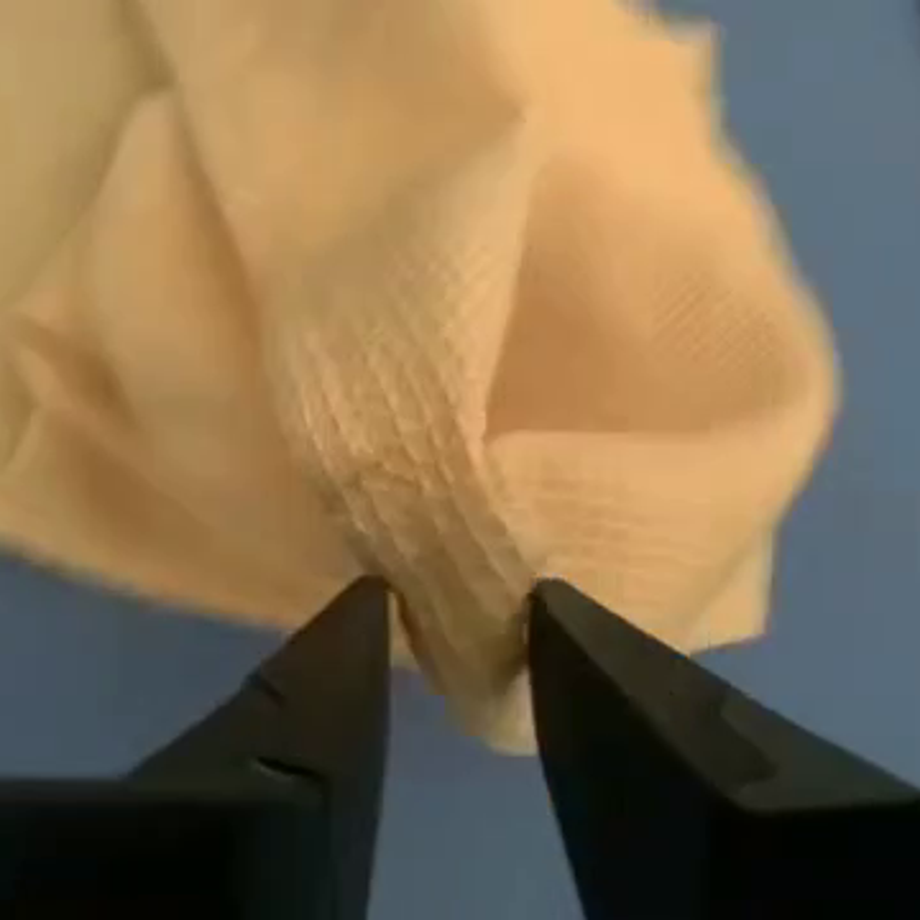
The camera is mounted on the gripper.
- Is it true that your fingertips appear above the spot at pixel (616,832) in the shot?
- yes
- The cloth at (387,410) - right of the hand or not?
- no
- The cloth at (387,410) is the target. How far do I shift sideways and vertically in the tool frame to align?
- left by 1.1cm, up by 2.2cm
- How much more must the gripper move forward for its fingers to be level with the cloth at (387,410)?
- roughly 1.5cm
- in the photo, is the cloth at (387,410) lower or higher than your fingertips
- higher
